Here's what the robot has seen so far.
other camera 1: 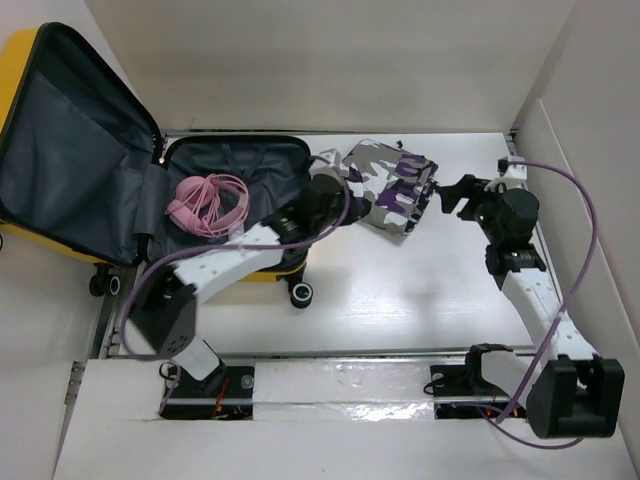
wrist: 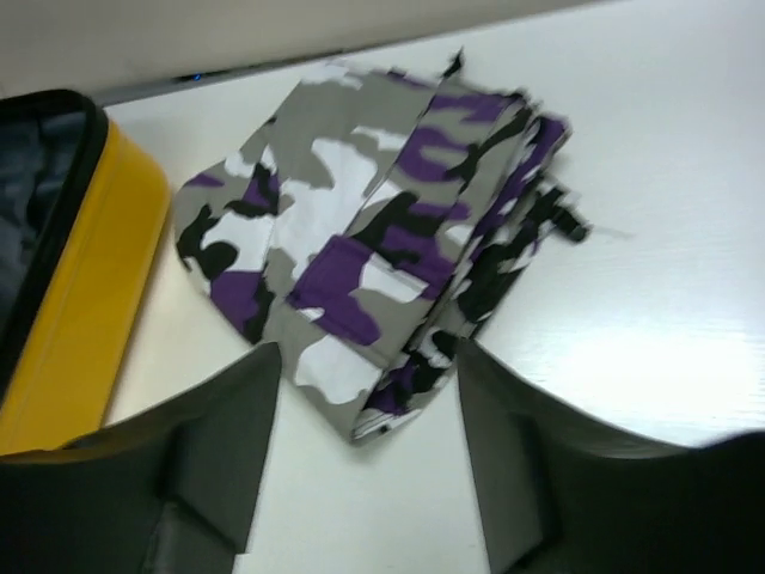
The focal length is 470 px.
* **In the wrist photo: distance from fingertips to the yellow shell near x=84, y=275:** 0.347 metres
